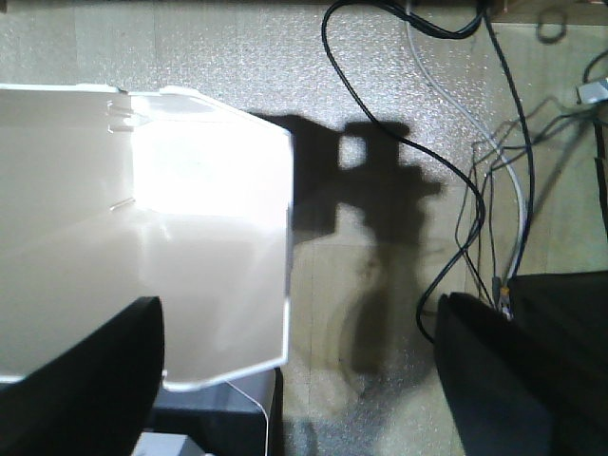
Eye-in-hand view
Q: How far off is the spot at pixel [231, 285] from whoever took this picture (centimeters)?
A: The spot at pixel [231, 285] sits about 46.6 centimeters away.
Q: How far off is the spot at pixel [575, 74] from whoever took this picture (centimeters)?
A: The spot at pixel [575, 74] sits about 76.2 centimeters away.
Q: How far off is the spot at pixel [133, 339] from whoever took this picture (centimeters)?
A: The spot at pixel [133, 339] sits about 9.5 centimeters away.
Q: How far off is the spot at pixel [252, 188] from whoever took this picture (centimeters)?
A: The spot at pixel [252, 188] sits about 78.0 centimeters away.
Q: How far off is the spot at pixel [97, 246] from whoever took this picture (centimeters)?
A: The spot at pixel [97, 246] sits about 54.5 centimeters away.
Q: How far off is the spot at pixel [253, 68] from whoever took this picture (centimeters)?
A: The spot at pixel [253, 68] sits about 76.7 centimeters away.
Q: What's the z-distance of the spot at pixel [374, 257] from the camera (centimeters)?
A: Estimated at 80.4 centimeters.
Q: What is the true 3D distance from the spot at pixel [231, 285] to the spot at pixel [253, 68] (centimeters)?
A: Roughly 43.1 centimeters in a straight line.
